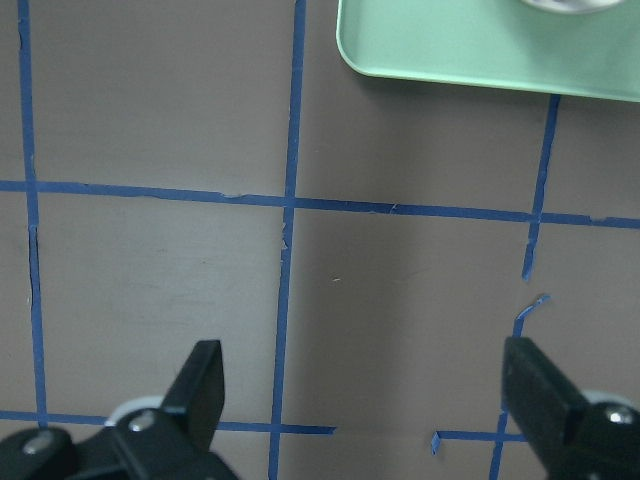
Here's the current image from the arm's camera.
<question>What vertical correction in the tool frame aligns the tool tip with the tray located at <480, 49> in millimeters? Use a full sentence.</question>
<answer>Seen from the wrist camera, the tray located at <480, 49> sits off the gripper axis vertically, at 150 mm up.</answer>
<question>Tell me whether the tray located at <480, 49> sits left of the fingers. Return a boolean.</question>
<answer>false</answer>
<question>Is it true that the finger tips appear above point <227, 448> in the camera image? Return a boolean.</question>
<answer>True.</answer>
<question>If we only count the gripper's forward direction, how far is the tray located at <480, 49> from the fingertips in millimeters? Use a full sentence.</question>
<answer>Along where the gripper points, the separation between its tips and the tray located at <480, 49> is 297 mm.</answer>
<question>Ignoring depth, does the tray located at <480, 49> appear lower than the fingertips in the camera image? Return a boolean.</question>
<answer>False.</answer>
